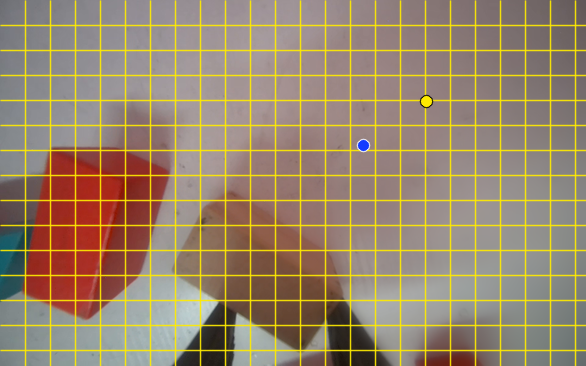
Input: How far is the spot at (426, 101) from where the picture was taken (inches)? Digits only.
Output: 3.7
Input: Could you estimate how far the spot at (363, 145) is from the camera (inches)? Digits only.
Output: 3.8
